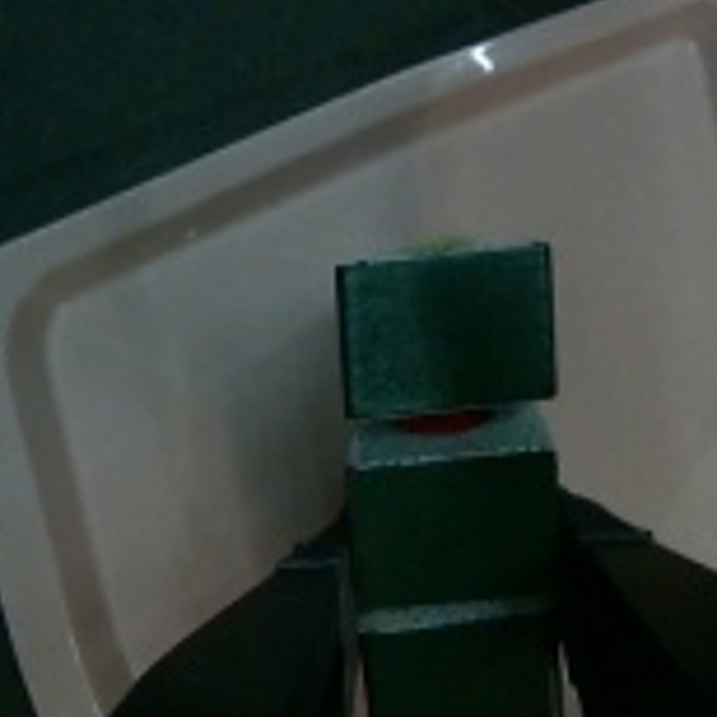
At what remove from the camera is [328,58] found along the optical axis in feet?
0.564

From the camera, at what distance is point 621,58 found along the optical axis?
0.621 ft

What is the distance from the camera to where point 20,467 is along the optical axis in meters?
0.158

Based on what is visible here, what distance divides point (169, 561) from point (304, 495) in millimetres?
34

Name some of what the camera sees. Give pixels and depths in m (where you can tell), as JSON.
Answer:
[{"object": "roll", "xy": [444, 379]}, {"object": "plate", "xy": [151, 379], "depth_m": 0.170}]

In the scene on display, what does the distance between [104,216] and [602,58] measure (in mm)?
125

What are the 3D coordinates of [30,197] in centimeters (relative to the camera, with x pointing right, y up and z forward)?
(-6.8, 2.5, 16.1)

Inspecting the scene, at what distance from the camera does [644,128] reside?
0.635 feet

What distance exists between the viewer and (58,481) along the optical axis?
165 millimetres

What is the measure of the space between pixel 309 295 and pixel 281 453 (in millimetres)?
30

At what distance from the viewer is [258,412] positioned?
6.99 inches

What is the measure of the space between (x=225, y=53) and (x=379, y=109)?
0.035 metres

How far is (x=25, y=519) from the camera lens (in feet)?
0.525

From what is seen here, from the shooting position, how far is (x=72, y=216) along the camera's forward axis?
15.9cm

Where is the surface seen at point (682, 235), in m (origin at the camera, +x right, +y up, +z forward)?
(0.091, 0.026, 0.200)
